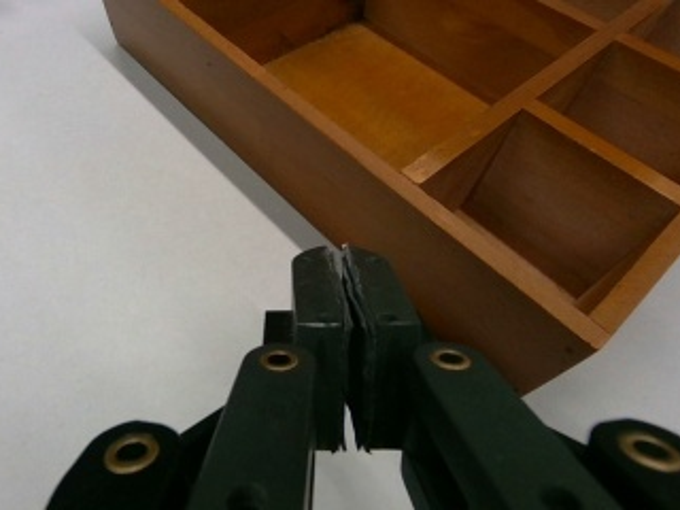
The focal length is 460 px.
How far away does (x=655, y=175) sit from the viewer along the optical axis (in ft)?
0.49

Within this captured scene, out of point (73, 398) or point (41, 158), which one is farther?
point (41, 158)

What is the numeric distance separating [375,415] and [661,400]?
5.32 inches

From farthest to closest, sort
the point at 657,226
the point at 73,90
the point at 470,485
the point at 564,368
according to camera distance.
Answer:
the point at 73,90 > the point at 657,226 > the point at 564,368 > the point at 470,485

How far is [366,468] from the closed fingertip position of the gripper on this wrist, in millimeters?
66

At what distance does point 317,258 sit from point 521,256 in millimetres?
117

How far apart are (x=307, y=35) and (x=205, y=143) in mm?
90

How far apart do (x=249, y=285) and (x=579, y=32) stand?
167 millimetres

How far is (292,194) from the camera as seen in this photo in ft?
0.61

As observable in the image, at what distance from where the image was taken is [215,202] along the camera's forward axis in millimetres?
190

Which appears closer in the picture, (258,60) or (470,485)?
(470,485)

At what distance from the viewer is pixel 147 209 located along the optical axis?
0.18m

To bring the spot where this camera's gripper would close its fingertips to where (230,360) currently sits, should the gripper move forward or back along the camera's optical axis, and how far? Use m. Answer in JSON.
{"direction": "forward", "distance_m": 0.042}

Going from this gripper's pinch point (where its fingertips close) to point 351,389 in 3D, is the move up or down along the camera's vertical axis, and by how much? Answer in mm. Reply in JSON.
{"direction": "down", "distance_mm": 19}

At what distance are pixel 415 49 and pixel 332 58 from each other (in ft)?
0.15

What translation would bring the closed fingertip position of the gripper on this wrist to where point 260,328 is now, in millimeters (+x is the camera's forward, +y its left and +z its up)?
(49, 26, -20)

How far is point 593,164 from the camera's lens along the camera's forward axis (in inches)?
6.12

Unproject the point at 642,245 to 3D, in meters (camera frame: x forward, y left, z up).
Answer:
(0.148, -0.091, 0.003)

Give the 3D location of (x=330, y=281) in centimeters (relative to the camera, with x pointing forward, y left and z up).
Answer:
(9.0, 0.2, -0.5)

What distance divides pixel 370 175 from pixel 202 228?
78mm

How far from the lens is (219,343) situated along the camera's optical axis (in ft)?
0.52

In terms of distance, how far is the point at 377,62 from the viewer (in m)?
0.25

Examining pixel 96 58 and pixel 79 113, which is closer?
pixel 79 113

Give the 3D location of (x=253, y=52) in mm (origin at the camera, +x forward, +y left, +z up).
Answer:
(228, 44, 102)

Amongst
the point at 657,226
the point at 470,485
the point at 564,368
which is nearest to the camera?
the point at 470,485

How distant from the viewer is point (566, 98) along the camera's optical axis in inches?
7.89

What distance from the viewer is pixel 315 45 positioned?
0.25 meters
